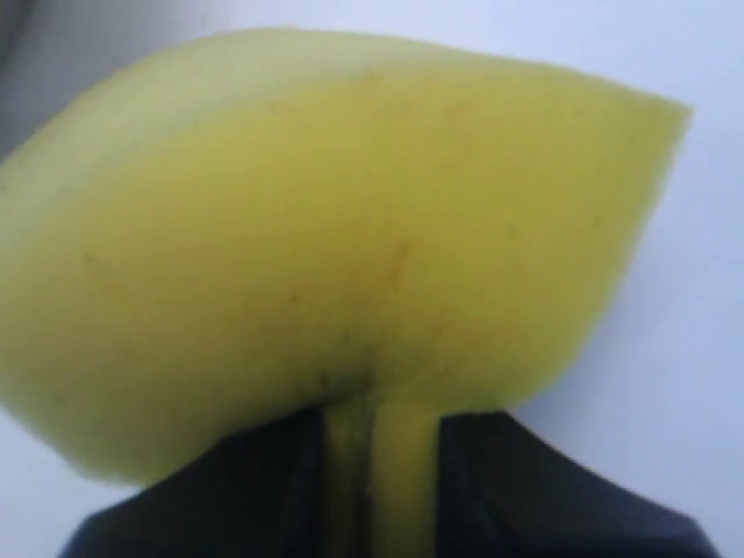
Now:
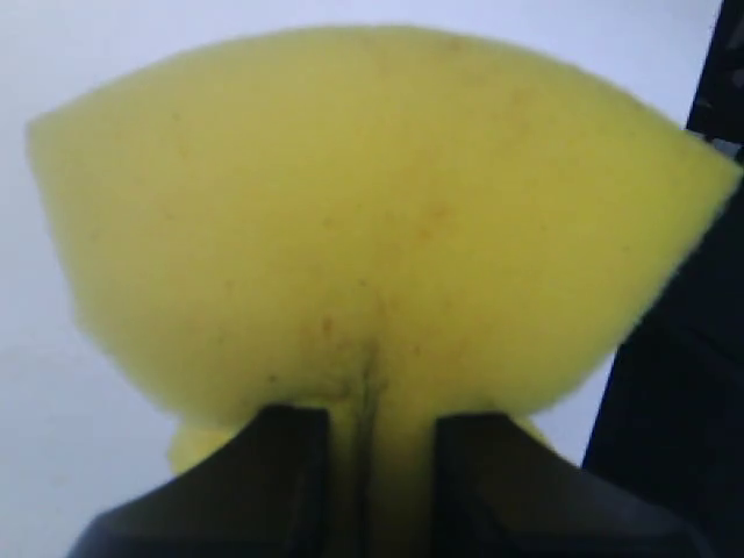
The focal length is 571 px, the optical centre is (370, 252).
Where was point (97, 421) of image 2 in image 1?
out of view
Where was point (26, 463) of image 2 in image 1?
out of view
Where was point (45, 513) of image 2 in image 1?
out of view
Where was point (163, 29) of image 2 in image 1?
out of view
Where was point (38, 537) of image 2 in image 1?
out of view
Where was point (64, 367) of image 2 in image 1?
out of view
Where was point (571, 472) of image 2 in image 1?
on the gripper
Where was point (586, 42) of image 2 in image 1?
out of view
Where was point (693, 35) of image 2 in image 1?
out of view
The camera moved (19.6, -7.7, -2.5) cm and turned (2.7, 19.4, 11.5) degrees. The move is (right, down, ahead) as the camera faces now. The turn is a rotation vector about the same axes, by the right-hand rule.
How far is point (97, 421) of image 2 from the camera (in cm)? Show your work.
Match in image 1: out of view, so can't triangulate
Estimated depth ≈ 17.9 cm
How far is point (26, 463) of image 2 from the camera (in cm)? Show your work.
Match in image 1: out of view, so can't triangulate
Estimated depth ≈ 17.5 cm
